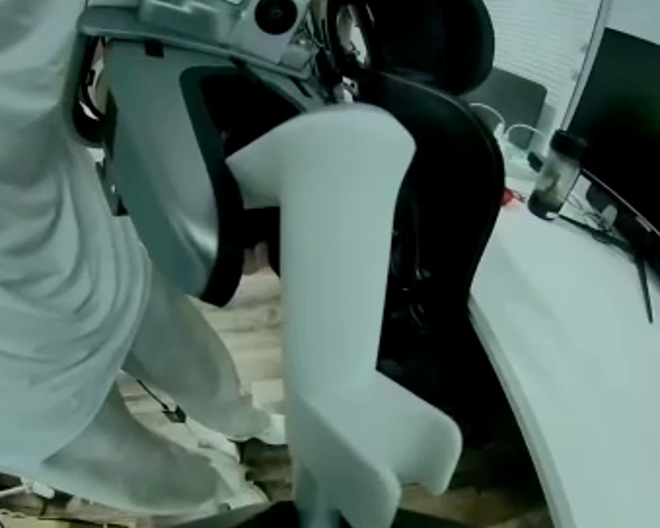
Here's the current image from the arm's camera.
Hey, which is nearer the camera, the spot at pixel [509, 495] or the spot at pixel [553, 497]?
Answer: The spot at pixel [553, 497]
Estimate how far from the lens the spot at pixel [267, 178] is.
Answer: 66 millimetres
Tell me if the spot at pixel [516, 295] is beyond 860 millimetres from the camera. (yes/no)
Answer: No
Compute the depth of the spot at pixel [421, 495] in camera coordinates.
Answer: 753 millimetres
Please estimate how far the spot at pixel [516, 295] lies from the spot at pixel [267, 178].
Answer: 477 millimetres
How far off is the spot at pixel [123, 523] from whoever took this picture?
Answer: 564 millimetres
